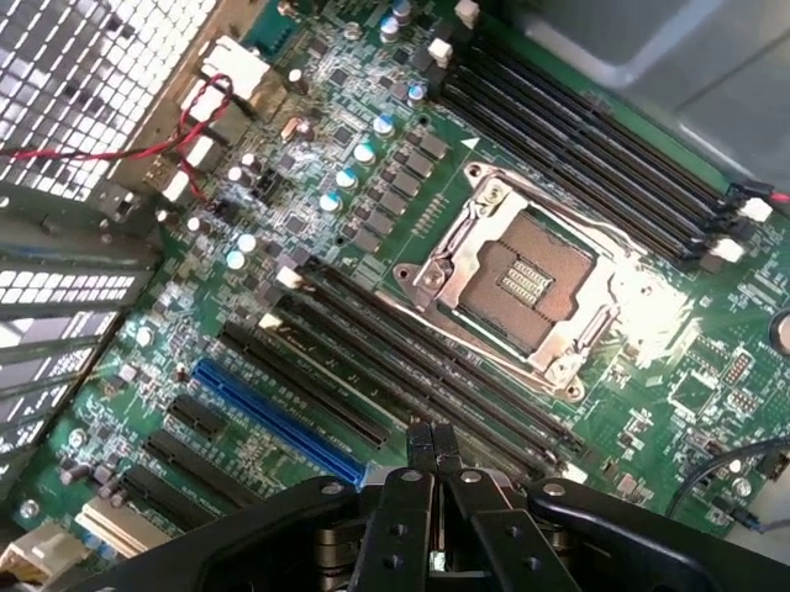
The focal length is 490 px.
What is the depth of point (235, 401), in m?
0.21
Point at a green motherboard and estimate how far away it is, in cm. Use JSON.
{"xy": [693, 391], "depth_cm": 21.7}
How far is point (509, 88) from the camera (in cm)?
21.2
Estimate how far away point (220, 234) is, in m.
0.22
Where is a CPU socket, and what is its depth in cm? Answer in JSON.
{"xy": [531, 278], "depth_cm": 21.8}
